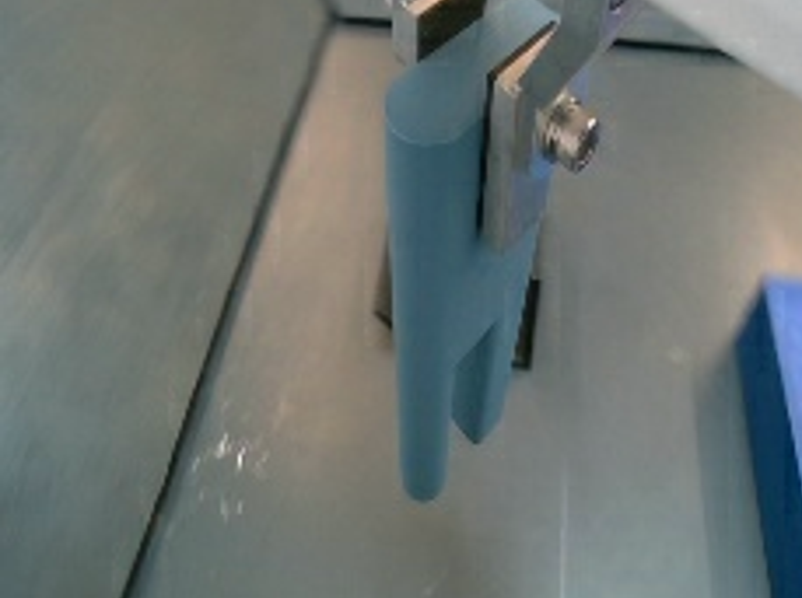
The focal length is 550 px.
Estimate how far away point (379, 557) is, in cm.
32.3
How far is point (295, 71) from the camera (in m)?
0.518
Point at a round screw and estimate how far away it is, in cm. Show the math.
Location: (572, 138)
Endpoints: (547, 122), (594, 145)
Apparent span = sqrt((594 - 547)^2 + (145 - 122)^2) = 52 px
Actual span: about 1.1 cm
Depth = focal length * actual span / apparent span = 550 * 1.1 / 52 = 11.6 cm
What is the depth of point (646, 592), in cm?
30.6
